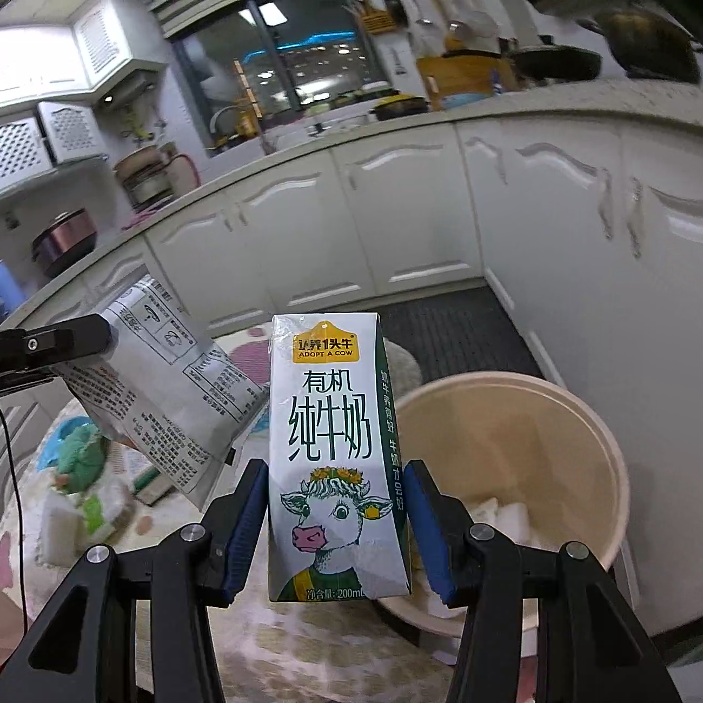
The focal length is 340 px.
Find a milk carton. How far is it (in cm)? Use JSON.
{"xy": [337, 511], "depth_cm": 10.3}
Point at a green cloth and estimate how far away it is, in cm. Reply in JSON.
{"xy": [82, 452], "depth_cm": 30.3}
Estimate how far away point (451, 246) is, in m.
1.202
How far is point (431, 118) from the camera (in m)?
0.854
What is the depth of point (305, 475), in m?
0.108
